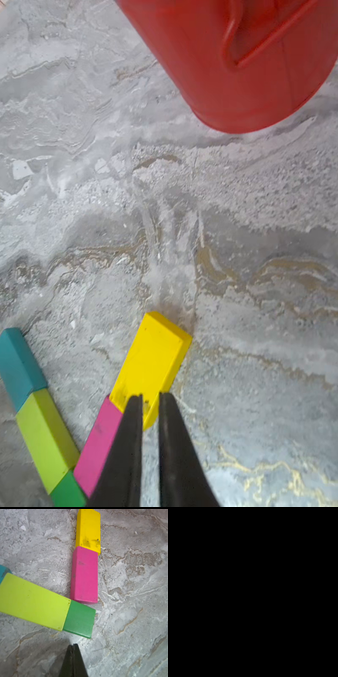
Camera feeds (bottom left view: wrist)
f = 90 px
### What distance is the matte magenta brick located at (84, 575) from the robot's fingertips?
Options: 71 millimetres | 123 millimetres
71 millimetres

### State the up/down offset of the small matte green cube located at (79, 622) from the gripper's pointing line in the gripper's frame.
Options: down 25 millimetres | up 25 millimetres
up 25 millimetres

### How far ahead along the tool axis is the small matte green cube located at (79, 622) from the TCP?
8 millimetres

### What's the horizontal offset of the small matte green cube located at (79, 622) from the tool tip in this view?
right 6 millimetres

